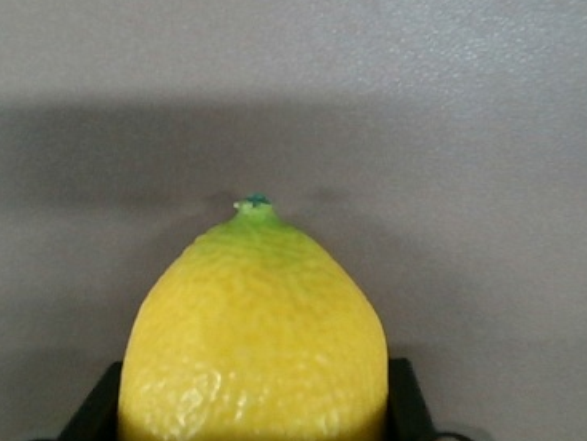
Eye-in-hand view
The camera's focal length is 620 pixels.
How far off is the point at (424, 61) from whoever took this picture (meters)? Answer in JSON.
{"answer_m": 0.149}
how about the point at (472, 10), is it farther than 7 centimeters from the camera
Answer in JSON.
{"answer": true}
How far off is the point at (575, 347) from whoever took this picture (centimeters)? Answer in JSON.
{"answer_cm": 16.4}
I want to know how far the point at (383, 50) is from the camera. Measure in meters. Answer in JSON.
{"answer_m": 0.149}
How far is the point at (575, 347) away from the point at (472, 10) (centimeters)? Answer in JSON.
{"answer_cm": 9.1}
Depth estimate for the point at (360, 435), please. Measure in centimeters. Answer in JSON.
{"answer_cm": 12.3}
